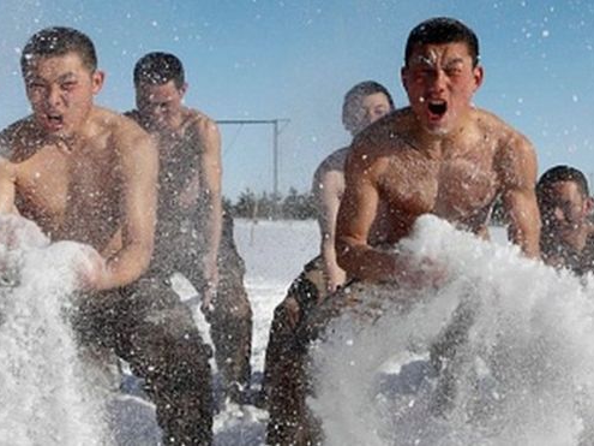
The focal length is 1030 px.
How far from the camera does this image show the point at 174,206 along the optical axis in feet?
17.7

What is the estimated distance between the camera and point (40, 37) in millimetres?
3909

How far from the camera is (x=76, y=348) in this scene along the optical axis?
355 centimetres

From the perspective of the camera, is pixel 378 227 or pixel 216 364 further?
pixel 216 364

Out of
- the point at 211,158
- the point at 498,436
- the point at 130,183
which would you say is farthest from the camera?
the point at 211,158

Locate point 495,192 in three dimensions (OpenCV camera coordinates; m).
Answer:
(0.73, -0.11, 3.84)

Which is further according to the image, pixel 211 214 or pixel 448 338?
pixel 211 214

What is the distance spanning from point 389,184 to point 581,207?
1.52 m

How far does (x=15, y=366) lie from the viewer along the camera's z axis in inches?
130

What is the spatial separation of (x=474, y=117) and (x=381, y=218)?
515mm

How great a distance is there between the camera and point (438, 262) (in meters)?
3.25

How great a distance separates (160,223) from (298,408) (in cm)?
203

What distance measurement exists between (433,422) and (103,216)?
1.46 meters

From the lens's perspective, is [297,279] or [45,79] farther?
[297,279]

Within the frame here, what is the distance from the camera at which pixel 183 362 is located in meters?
3.63

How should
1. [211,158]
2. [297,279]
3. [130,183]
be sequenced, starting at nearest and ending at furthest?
[130,183] < [297,279] < [211,158]

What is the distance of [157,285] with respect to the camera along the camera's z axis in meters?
3.93

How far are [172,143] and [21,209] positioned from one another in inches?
62.7

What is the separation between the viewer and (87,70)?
12.9 ft

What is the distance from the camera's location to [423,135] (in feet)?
12.5

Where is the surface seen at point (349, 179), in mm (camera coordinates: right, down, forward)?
(192, -157, 3753)

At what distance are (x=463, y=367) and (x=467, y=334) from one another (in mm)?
318

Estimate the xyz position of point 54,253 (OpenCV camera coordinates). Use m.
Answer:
(-0.82, 0.10, 3.45)
